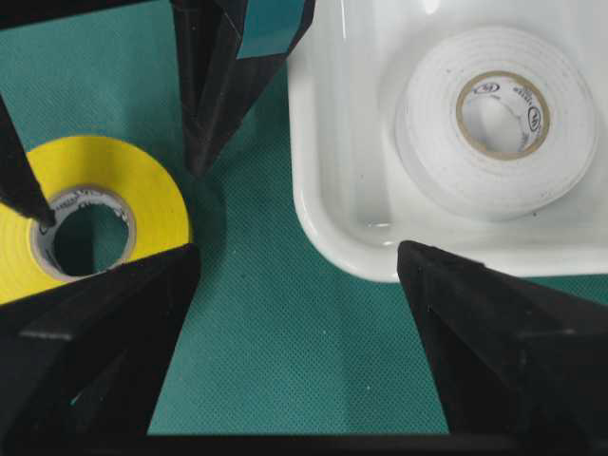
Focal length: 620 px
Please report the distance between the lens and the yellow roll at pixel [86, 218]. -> Approximately 9.5 inches.
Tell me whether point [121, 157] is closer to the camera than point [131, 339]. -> No.
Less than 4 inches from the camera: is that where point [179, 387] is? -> No.
